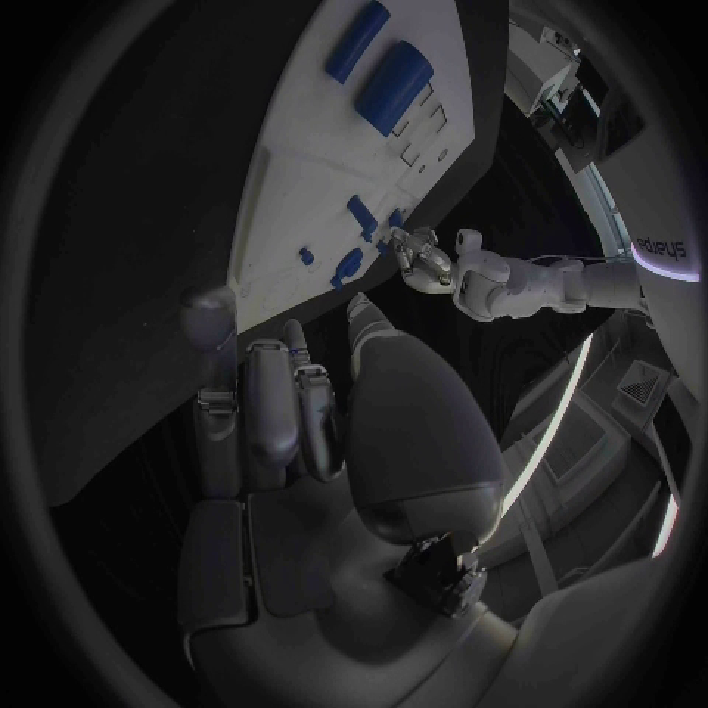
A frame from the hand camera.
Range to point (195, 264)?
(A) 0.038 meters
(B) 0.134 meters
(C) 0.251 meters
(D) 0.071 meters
B

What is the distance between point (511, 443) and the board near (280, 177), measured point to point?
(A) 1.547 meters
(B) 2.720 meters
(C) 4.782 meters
B

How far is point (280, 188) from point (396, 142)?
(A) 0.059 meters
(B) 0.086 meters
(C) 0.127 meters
C

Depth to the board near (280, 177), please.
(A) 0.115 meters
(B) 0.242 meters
A

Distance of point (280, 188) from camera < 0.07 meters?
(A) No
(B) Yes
A

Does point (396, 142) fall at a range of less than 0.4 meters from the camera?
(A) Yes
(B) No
A

